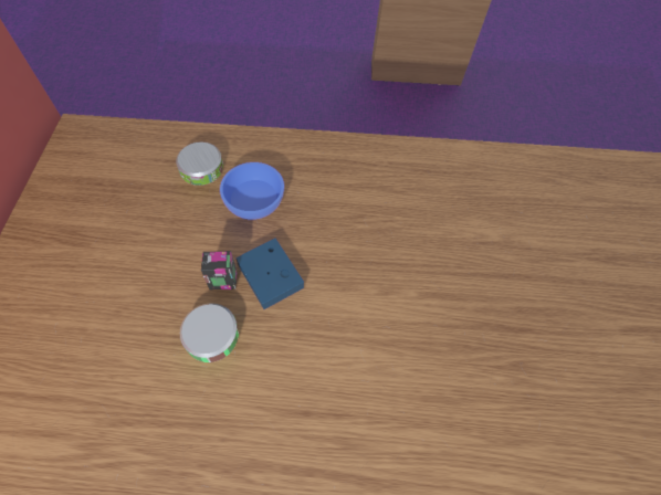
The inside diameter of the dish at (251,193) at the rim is 106mm.
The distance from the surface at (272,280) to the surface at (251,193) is 194mm.
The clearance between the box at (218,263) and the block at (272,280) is 7mm.
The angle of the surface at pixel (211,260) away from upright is 90°.
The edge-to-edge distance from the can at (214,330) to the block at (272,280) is 48mm.
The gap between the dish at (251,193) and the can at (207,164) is 31mm.
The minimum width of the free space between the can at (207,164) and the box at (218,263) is 186mm.
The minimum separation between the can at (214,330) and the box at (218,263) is 37mm.
